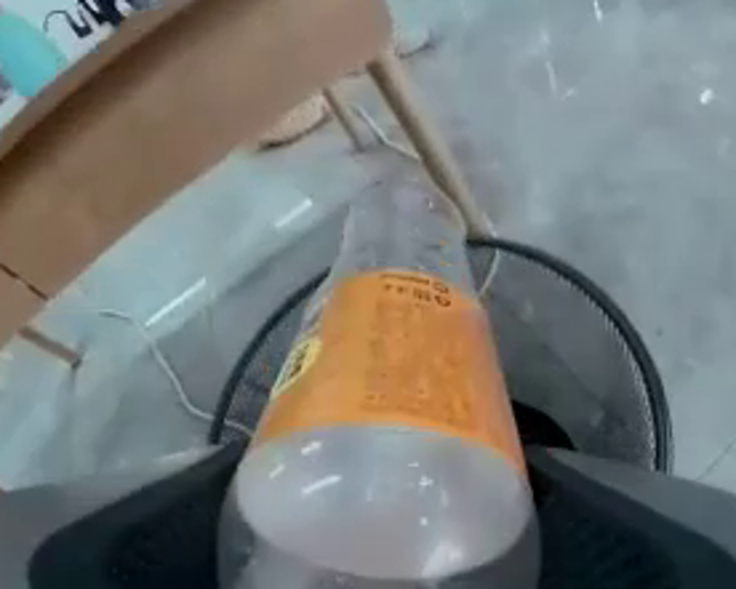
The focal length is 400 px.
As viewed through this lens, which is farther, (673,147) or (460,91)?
(460,91)

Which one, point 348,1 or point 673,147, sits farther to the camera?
point 673,147

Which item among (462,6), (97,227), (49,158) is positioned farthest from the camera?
(462,6)

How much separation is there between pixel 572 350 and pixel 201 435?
1.741 feet

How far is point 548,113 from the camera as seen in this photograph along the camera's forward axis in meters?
0.66

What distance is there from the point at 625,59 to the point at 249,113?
2.602ft

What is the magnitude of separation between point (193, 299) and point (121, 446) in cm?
30.3

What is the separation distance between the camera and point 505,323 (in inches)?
18.98

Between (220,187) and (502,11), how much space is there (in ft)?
3.17

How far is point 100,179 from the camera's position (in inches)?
11.26

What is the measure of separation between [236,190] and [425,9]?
0.98 meters

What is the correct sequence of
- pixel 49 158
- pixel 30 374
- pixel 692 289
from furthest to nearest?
pixel 30 374 → pixel 692 289 → pixel 49 158

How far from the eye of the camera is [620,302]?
0.43 m

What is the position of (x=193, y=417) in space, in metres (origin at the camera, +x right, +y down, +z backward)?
(-0.276, 0.197, -0.611)

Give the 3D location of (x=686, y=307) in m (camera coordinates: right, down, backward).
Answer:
(0.365, 0.023, -0.389)

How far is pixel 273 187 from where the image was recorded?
34.58 inches

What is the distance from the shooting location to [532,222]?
54.6cm

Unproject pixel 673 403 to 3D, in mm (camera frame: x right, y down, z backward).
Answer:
(311, 119, -349)

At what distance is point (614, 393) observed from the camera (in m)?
0.38

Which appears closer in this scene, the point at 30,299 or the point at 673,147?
the point at 30,299

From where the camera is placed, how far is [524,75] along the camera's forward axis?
75.5cm

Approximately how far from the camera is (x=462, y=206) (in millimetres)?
497

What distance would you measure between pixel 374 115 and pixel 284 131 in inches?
10.24
